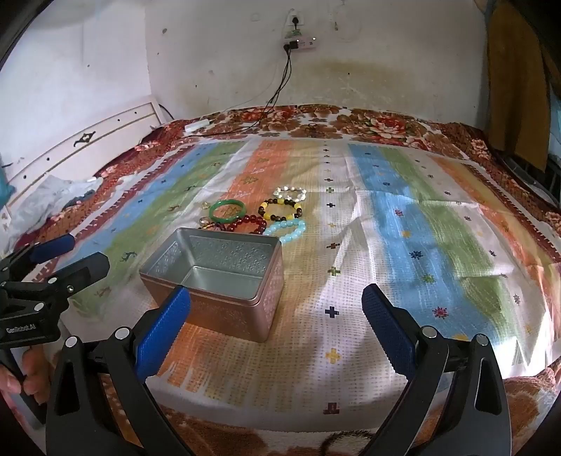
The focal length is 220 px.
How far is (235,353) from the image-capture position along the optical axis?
0.613 ft

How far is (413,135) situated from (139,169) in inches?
46.42

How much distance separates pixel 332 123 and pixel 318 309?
2.991 ft

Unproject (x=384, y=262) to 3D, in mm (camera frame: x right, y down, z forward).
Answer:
(150, 46, 279)

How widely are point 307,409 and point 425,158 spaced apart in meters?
0.843

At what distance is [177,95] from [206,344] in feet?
4.680

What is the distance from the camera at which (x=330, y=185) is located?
0.466 meters

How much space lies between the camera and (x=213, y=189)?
1.600ft

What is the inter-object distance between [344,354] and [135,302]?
264 millimetres

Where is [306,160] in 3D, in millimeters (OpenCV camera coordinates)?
(77, -197, 593)

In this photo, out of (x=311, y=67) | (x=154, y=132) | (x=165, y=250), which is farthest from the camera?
(x=154, y=132)

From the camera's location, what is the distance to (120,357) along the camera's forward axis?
47 mm

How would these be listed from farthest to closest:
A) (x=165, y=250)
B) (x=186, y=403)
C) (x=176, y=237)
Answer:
(x=176, y=237), (x=165, y=250), (x=186, y=403)

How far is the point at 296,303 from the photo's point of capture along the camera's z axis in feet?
0.765

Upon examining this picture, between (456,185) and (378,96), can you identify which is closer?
(456,185)

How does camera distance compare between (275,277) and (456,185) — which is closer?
(275,277)

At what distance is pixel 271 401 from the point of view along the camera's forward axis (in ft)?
0.464

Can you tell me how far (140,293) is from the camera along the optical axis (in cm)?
24.7

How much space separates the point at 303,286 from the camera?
256 millimetres

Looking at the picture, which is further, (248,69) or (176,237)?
(248,69)

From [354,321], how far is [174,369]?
0.645 ft

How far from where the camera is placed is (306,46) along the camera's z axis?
0.786 meters

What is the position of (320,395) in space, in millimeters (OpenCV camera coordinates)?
(35, 142, 142)
